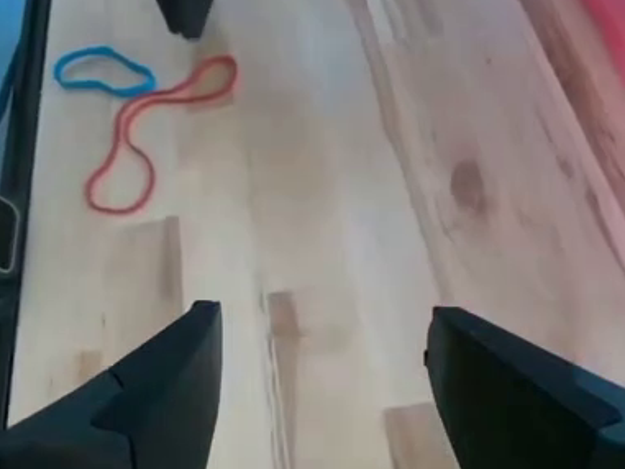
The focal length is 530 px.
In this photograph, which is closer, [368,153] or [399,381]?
[399,381]

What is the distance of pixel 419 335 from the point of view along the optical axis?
24.7cm

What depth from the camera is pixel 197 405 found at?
0.084m

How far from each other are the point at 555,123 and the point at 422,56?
0.275 feet

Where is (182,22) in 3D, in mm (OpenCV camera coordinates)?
(-68, -112, 275)

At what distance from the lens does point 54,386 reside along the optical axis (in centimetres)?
25.8

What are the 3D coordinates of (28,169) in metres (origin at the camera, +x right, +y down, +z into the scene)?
(-0.175, -0.040, 0.317)

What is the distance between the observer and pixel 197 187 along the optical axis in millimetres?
297

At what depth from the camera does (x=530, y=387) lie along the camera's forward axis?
71 mm

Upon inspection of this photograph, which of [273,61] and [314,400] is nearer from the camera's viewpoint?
[314,400]

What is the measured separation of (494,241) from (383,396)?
0.091 metres

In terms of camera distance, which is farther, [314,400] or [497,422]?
[314,400]

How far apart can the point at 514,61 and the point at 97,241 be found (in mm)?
255

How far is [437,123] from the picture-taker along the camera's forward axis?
11.58 inches

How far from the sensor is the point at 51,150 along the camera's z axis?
0.323m

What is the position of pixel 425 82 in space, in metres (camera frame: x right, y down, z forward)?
(0.064, -0.087, 0.307)

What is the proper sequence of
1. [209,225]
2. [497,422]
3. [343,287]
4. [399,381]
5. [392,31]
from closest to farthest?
[497,422] → [399,381] → [343,287] → [209,225] → [392,31]

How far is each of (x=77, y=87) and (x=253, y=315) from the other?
0.669 feet

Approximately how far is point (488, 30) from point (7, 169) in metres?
0.301

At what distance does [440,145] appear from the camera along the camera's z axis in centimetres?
28.8

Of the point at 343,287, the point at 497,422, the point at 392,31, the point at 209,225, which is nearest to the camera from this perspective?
the point at 497,422

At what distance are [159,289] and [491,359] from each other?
0.220 meters

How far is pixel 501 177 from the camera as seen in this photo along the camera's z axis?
0.904 ft
